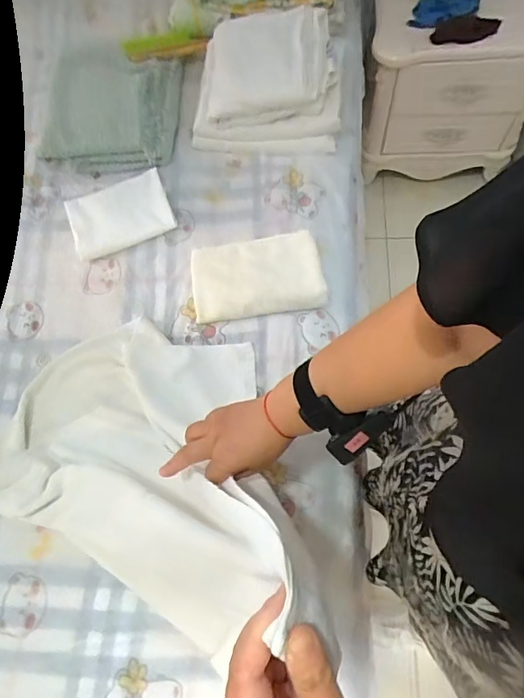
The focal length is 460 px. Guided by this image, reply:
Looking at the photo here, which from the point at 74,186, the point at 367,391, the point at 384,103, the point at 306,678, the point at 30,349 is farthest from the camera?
the point at 384,103

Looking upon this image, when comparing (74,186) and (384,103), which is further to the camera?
(384,103)

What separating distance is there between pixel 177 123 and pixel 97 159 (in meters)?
0.186

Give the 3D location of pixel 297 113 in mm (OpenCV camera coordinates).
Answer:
(69, -462, 895)

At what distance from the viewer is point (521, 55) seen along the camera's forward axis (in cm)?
99.7

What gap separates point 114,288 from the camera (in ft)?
3.028

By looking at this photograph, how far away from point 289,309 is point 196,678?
59.8 cm

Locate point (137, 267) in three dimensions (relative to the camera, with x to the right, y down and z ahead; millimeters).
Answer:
(-255, -168, 936)

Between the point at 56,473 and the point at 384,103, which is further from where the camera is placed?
the point at 384,103

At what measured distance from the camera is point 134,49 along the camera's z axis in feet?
3.185

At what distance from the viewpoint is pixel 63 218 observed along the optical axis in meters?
0.937

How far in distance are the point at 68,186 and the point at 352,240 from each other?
626mm

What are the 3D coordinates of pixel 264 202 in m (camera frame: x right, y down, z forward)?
(0.004, -0.311, 0.969)

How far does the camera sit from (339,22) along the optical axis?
0.911 metres

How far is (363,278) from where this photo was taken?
3.413ft

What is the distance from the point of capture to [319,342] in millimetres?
841

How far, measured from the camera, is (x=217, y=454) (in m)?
0.491

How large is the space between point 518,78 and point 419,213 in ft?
1.642

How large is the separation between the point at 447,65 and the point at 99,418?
3.496 feet

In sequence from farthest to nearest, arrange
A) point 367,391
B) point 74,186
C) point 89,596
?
point 74,186 → point 89,596 → point 367,391

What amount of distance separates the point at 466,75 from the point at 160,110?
70.7 centimetres

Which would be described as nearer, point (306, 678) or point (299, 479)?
point (306, 678)

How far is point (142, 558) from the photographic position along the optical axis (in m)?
0.705
